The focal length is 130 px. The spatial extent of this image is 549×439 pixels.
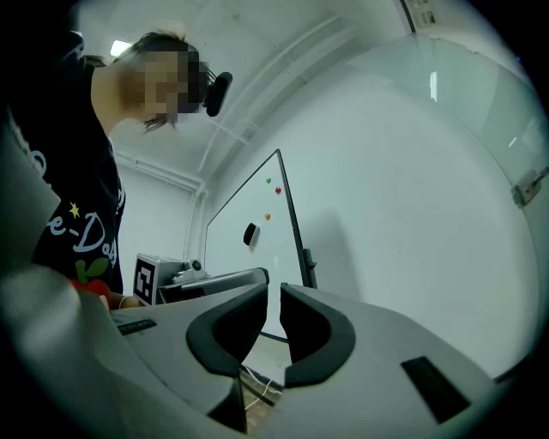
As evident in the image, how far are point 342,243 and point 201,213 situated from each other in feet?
7.09

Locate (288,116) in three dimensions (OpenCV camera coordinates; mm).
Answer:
(165, -1242, 1345)

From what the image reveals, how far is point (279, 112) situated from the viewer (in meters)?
1.53

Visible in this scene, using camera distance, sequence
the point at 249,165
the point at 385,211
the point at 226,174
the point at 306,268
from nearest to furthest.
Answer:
the point at 306,268, the point at 385,211, the point at 249,165, the point at 226,174

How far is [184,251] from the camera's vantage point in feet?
5.42

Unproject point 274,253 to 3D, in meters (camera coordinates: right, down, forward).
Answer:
(-0.001, 0.137, 0.488)

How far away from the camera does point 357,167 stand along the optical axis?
0.68m

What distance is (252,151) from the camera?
1723mm

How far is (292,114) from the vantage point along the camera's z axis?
4.278ft

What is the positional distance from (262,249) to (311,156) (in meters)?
0.82

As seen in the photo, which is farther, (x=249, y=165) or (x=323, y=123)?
(x=249, y=165)

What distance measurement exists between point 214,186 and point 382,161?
2663 mm

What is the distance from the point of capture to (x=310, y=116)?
1.08m

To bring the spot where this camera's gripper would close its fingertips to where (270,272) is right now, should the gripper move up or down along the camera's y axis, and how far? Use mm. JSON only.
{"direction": "down", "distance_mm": 159}

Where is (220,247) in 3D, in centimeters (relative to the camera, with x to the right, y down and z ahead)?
(-40.1, 21.6, 89.2)

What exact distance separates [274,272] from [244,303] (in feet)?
1.39

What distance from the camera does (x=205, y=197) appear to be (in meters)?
2.16

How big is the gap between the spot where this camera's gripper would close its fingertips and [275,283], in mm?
391

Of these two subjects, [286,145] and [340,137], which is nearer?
[340,137]

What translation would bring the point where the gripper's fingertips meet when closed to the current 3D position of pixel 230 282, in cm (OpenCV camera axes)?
(-4.4, 2.1, 2.8)

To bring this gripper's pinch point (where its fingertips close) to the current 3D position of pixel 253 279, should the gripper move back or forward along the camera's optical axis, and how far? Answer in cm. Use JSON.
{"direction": "forward", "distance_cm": 3.6}

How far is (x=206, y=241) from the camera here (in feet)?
3.89

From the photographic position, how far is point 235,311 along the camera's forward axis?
66 mm

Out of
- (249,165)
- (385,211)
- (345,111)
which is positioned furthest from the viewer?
(249,165)

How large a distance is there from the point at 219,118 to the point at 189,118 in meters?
0.47

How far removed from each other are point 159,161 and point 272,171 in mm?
2050

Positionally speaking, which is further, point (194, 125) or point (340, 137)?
point (194, 125)
